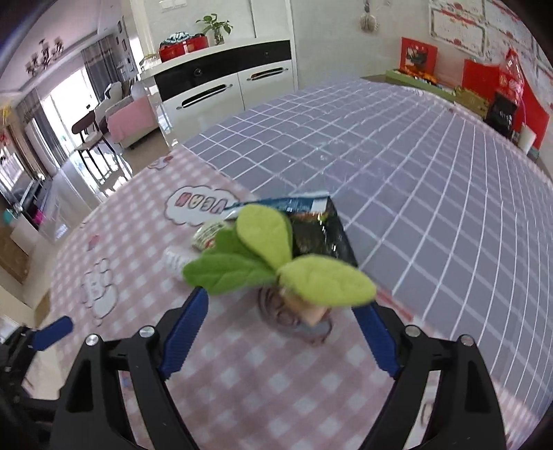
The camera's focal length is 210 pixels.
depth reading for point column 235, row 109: 101.8 cm
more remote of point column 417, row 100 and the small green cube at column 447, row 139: can't see any small green cube
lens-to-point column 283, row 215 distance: 15.1 cm
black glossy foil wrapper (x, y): column 318, row 235
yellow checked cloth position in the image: no yellow checked cloth in view
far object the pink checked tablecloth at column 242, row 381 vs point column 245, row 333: point column 245, row 333
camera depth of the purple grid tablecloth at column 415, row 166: 22.4 cm
